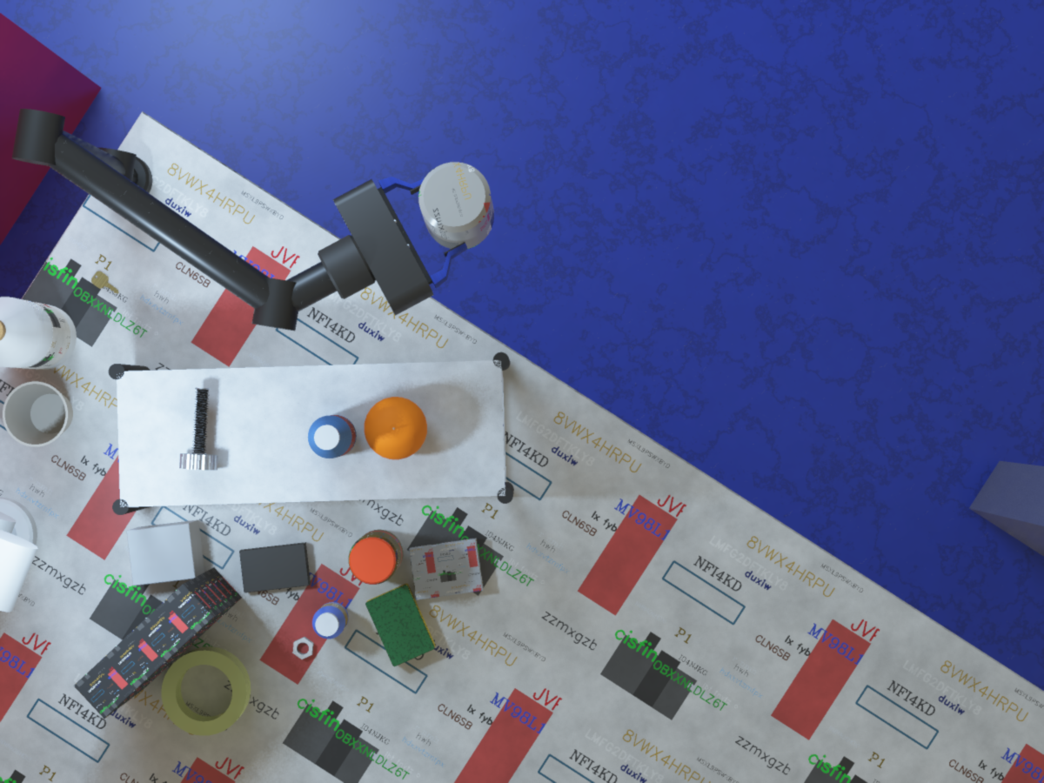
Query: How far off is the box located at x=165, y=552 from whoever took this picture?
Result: 3.02 m
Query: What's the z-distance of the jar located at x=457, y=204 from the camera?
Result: 2.69 m
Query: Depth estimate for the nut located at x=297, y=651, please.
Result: 3.10 m
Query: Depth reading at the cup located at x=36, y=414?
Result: 3.11 m
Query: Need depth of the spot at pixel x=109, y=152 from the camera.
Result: 2.98 m
